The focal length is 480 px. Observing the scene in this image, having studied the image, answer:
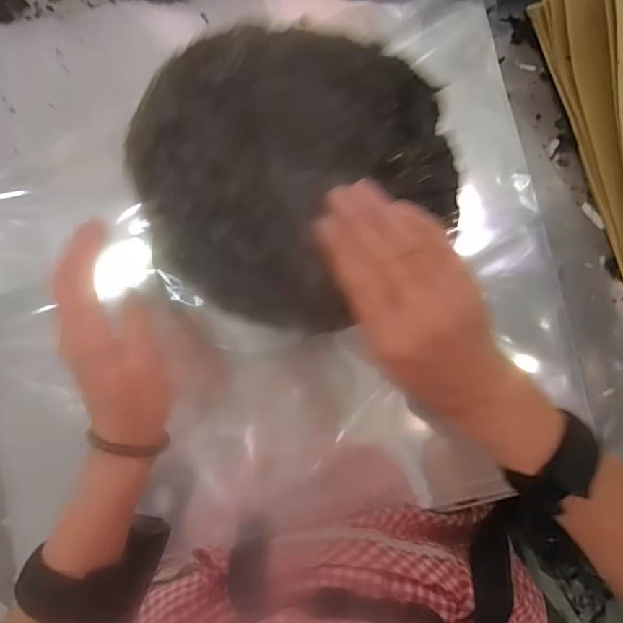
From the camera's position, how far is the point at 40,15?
0.42 metres

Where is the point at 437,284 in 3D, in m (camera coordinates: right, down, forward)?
(0.070, -0.016, 0.272)

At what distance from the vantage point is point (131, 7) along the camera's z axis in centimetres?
42.9

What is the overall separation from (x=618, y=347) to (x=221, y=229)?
1.266 feet

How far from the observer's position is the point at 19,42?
41.9cm

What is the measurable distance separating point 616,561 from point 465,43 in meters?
0.42

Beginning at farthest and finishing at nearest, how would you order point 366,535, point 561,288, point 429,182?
point 561,288 → point 366,535 → point 429,182

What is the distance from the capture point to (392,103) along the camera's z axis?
0.30 metres

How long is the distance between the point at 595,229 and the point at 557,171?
0.208ft

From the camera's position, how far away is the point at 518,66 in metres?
0.45

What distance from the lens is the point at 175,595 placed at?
38.3cm

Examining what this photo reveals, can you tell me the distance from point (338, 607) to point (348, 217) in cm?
26.3

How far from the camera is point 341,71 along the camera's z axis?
0.986 feet

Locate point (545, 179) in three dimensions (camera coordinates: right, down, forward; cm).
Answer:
(21.2, -12.1, 44.4)

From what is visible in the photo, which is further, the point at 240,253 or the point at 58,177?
the point at 58,177

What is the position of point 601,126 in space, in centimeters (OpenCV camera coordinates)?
(25.3, -16.3, 42.7)

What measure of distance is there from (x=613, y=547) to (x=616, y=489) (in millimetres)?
32

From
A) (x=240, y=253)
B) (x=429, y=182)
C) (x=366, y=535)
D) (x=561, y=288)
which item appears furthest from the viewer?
(x=561, y=288)

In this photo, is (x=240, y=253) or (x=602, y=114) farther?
(x=602, y=114)

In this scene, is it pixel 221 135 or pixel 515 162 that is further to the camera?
pixel 515 162

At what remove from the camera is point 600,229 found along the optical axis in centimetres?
45.2

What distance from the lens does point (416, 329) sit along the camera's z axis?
0.879ft

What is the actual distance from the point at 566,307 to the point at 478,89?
0.711ft
